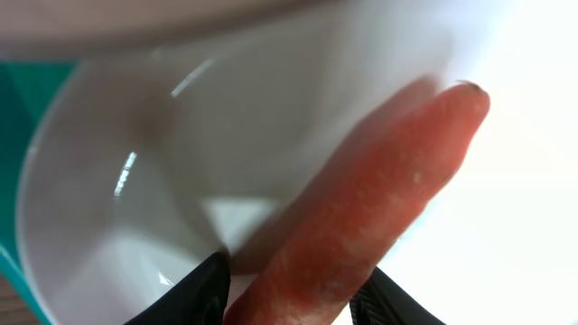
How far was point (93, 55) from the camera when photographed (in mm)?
61

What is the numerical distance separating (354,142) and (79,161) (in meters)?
0.069

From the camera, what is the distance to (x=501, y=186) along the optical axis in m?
0.079

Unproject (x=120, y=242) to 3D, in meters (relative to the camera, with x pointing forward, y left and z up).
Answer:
(0.085, 0.050, -0.023)

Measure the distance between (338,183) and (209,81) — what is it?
4.0 centimetres

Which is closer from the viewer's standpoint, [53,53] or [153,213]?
[53,53]

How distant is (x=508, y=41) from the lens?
61 mm

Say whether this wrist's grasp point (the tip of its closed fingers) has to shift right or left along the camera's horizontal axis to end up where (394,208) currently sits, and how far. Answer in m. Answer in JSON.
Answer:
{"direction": "right", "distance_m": 0.026}

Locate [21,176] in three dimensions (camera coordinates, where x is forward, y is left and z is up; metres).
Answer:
(0.072, 0.066, -0.003)

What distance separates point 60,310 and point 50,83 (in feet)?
0.229

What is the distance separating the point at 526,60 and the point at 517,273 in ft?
0.249

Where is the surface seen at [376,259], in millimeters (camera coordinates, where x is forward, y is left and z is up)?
(74, -22, -24)

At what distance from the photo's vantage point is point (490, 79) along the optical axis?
6.4 cm

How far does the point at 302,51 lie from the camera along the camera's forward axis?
6.3 centimetres

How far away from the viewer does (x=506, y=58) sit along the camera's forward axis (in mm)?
62

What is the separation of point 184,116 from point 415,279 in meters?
0.090

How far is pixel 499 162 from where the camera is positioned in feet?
0.244

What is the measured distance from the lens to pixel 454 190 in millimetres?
78

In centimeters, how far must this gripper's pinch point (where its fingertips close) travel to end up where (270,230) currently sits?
1.7

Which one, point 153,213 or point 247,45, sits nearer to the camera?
point 247,45

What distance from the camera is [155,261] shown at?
9.0cm

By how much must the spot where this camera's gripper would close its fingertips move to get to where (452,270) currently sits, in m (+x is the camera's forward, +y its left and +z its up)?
(0.001, -0.055, -0.002)
